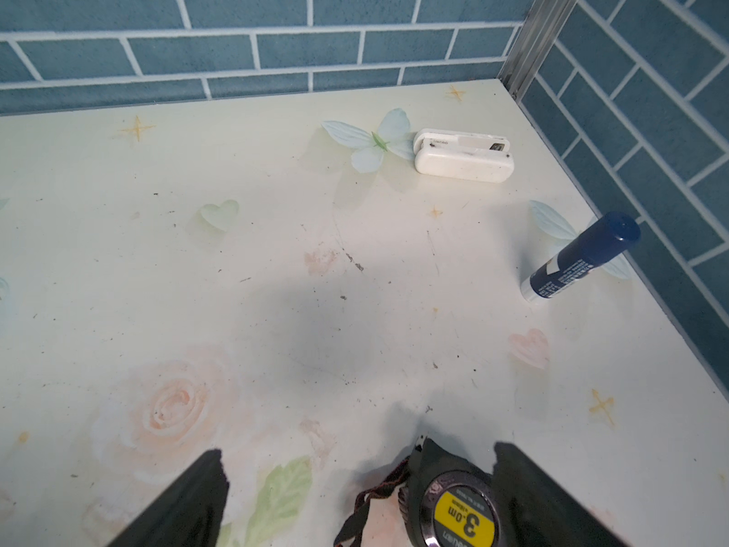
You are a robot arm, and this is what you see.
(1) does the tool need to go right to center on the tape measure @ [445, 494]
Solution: Yes
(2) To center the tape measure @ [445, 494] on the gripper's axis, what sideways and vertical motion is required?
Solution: 53 millimeters right; 93 millimeters down
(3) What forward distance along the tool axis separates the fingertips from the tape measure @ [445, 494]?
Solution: 46 millimeters
